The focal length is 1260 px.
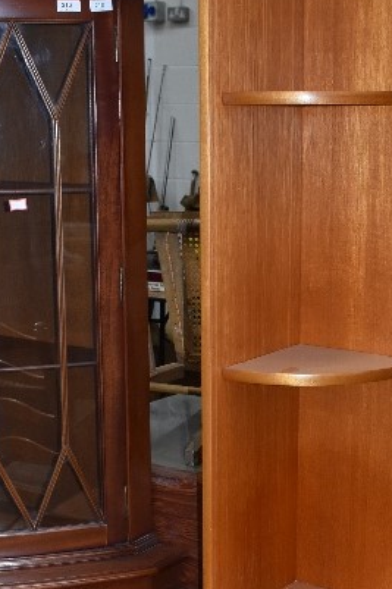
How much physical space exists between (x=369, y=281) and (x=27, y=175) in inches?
25.5

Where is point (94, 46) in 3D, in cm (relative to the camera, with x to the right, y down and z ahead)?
(-18, -43, 228)

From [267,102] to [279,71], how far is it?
0.21 m

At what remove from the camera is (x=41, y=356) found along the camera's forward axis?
92.5 inches

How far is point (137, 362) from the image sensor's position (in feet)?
7.89

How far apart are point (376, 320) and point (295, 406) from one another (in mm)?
225

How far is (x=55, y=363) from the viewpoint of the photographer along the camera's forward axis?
7.74ft

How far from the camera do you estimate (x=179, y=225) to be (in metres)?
2.92

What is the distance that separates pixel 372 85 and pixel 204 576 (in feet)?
2.76

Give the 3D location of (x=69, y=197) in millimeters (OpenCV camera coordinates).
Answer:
(-227, -172, 2319)

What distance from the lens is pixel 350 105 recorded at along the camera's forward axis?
1.98 m

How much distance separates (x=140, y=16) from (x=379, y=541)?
103 centimetres

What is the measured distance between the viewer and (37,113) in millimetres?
2293

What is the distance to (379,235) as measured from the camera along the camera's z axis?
2.10m

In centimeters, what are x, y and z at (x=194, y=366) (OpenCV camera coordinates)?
(0, 17, 303)

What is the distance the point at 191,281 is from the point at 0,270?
0.72 metres

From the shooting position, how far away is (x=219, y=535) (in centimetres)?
207

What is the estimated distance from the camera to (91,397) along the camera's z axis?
7.83ft
